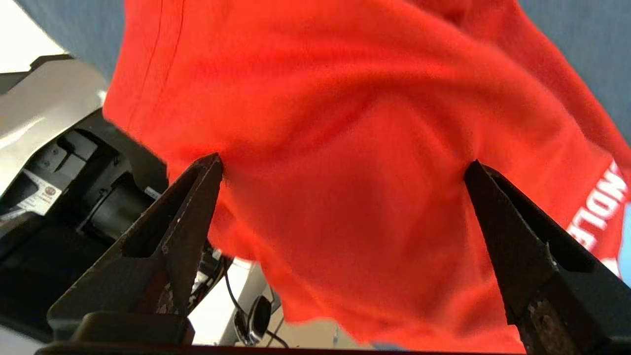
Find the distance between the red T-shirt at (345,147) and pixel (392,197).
2.7 cm

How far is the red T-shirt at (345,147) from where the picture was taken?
12.2 cm

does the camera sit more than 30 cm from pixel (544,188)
no

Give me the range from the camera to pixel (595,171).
14.0 cm

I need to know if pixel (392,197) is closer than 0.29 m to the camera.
yes

